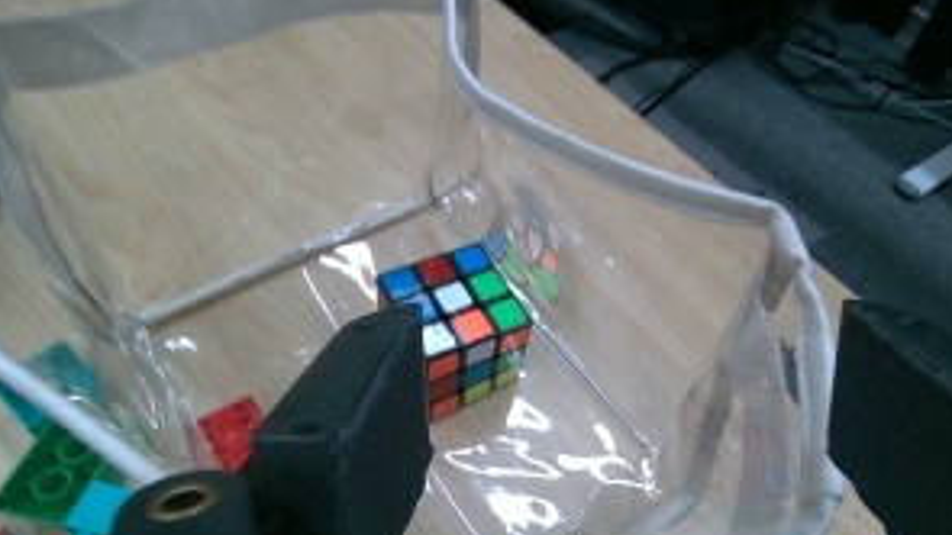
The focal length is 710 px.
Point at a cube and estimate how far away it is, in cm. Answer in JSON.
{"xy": [479, 323], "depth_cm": 32.6}
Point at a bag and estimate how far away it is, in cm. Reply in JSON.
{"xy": [256, 120], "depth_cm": 46.0}
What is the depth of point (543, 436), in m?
0.361
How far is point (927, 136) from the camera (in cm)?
178.9
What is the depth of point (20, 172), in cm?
24.3
